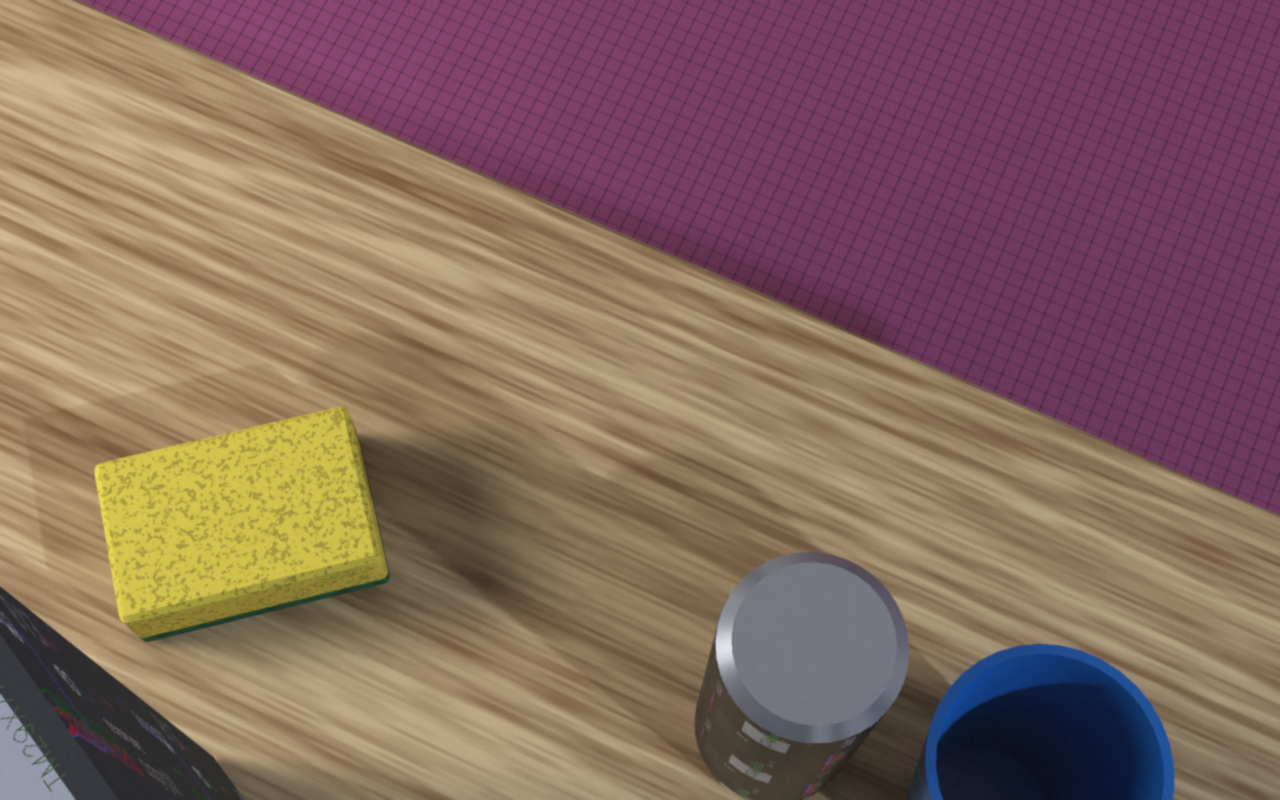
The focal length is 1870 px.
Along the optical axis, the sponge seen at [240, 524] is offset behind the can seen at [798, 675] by 11.7 centimeters.
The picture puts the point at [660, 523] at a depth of 65.7 centimeters.
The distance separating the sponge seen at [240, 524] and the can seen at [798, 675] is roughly 21.3 centimeters.
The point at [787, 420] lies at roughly 67.1 centimeters from the camera.
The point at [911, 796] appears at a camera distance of 59.3 centimeters.
